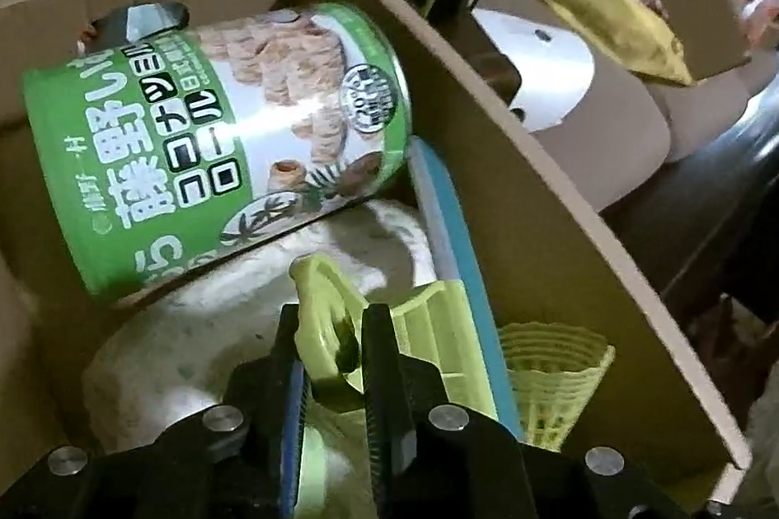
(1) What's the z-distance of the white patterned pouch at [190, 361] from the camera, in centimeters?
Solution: Around 16.5 centimeters
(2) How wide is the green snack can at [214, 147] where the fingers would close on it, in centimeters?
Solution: Around 8.7 centimeters
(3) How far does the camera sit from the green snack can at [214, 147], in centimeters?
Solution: Around 16.8 centimeters
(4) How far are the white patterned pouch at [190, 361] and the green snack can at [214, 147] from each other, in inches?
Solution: Around 2.9 inches
